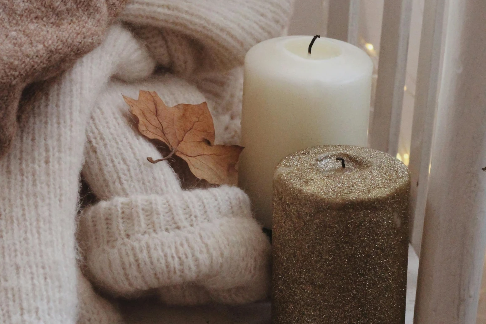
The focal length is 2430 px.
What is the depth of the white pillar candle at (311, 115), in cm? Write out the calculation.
Endpoints: (282, 36), (269, 227)
Physical size ≈ 10.3 cm
Apparent size = √((282 - 269)² + (227 - 36)²) = 191 px
Depth = focal length · physical size / apparent size = 2430 · 10.3 / 191 = 131.0 cm
